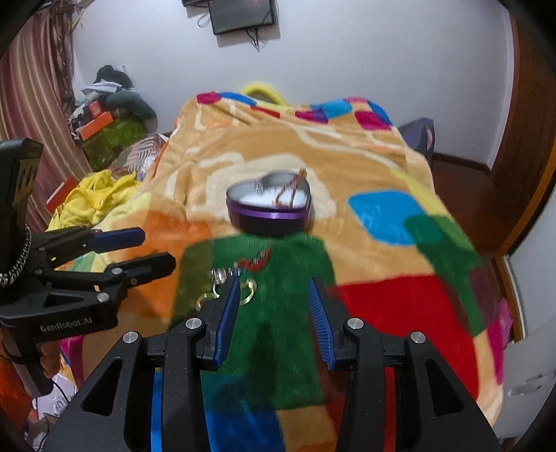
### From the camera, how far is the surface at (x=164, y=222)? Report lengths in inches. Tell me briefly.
The surface at (x=164, y=222) has a depth from the camera of 9.8 inches.

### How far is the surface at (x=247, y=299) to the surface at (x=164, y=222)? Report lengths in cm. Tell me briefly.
As the crow flies, the surface at (x=247, y=299) to the surface at (x=164, y=222) is 15.2 centimeters.

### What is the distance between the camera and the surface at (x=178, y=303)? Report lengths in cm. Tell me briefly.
Seen from the camera, the surface at (x=178, y=303) lies at a depth of 17.2 centimeters.

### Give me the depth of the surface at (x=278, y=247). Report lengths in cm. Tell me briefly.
The surface at (x=278, y=247) is at a depth of 21.5 centimeters.

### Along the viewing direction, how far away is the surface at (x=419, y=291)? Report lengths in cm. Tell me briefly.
In this image, the depth of the surface at (x=419, y=291) is roughly 14.8 centimeters.

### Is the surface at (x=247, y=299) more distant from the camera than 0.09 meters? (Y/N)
Y.

